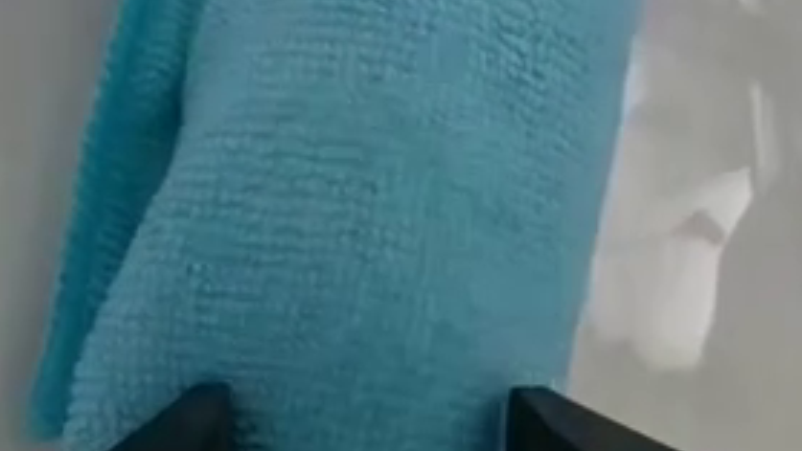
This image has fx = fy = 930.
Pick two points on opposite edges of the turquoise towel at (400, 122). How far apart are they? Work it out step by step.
Physical size ≈ 6.9 cm
Edge pixels: (107, 62), (608, 166)
Size in the image = sqrt((608 - 107)^2 + (166 - 62)^2) = 512 px
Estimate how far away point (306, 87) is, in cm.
10.7
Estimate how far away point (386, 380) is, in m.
0.102
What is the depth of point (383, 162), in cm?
10.5
